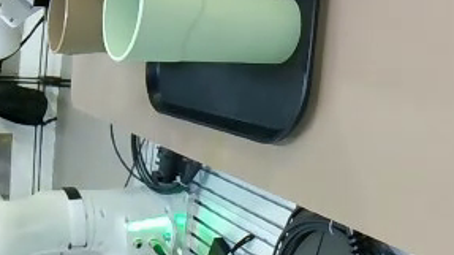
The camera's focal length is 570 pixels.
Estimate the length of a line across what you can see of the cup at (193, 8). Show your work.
Actual size ≈ 17.4 cm
Opposite edges: (103, 7), (299, 10)
Size in the image = √((299 - 103)² + (10 - 7)²) = 196 px
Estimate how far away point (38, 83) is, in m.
4.09
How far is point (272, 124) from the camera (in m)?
0.54
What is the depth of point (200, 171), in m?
0.95
